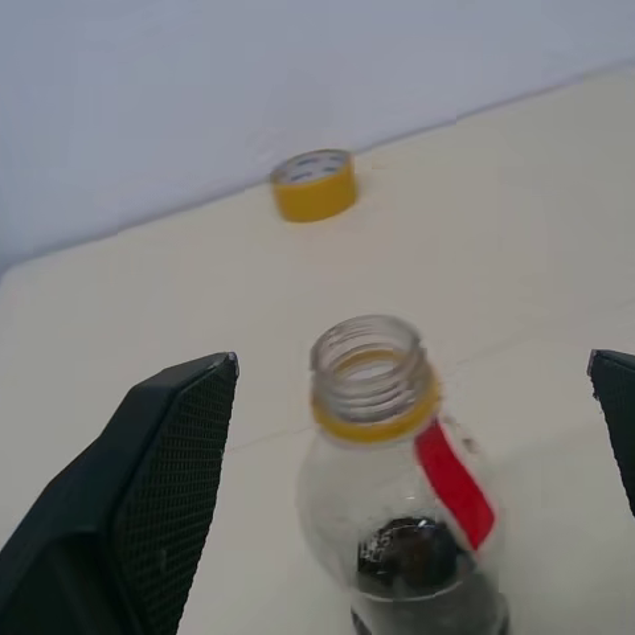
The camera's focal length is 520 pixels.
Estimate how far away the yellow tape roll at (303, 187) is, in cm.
54.0
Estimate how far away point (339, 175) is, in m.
0.526
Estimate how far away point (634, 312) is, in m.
0.317
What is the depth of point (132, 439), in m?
0.066
